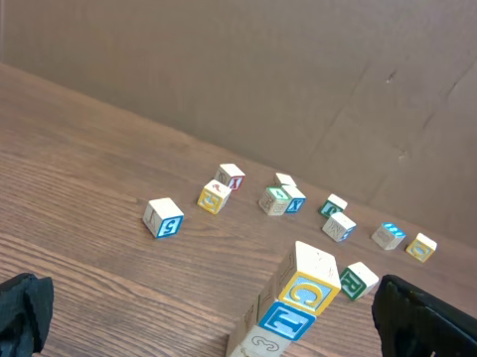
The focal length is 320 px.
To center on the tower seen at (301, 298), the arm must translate right.
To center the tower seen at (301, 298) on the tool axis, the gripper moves 0.065 m right and 0.088 m down.
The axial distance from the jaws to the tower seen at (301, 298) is 0.081 m.
